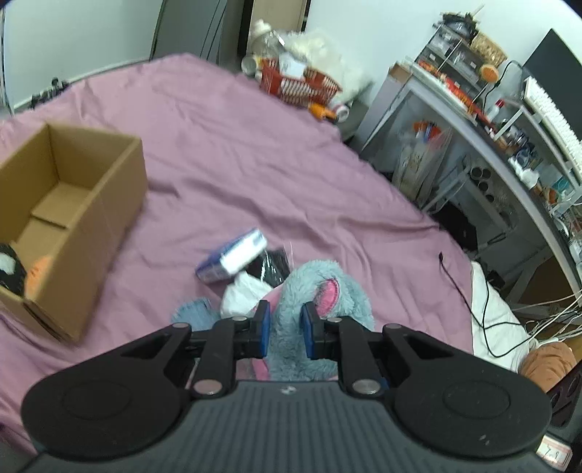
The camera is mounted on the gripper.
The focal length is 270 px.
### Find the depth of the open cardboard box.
About 0.250 meters.

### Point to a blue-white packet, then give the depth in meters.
(233, 257), 0.223 meters

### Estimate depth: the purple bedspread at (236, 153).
About 0.398 meters.

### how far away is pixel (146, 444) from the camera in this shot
About 0.037 meters.

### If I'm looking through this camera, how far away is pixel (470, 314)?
About 0.414 meters.

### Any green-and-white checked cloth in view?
No.

